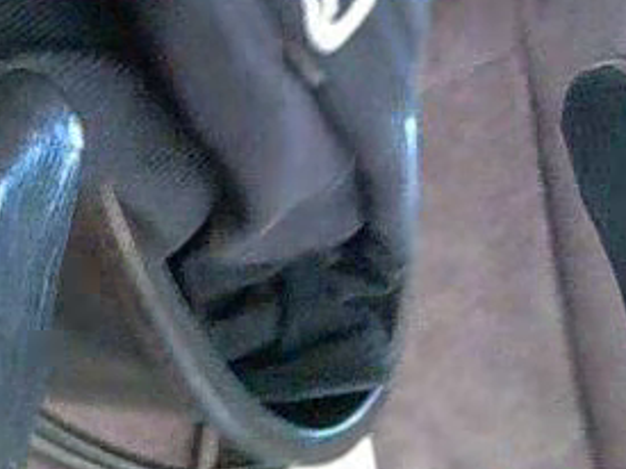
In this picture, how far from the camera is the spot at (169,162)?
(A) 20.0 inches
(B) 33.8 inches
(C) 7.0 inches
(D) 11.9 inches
(C) 7.0 inches
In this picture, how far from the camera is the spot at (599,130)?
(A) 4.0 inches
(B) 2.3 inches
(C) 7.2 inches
(A) 4.0 inches
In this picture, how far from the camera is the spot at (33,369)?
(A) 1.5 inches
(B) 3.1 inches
(B) 3.1 inches
